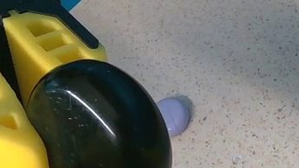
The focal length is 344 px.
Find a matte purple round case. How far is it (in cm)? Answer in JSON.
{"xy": [174, 114], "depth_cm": 39.6}
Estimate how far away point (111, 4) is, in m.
0.61
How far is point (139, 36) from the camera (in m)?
0.53
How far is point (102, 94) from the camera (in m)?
0.09
